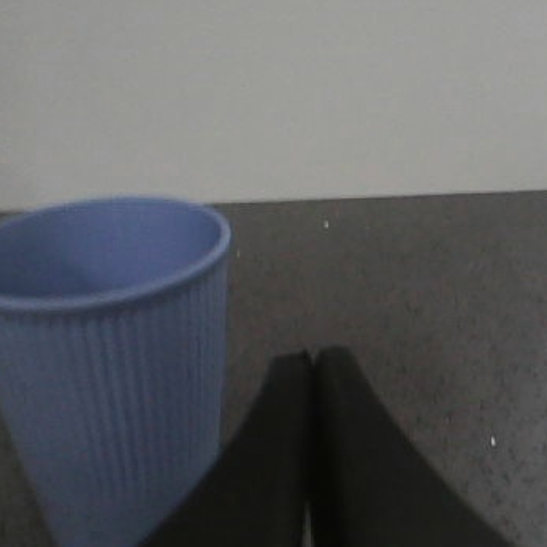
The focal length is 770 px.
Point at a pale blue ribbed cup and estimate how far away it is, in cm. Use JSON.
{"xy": [95, 300], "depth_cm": 20.3}
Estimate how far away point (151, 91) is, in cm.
54.1
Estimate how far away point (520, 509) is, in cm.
27.7
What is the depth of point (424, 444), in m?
0.312
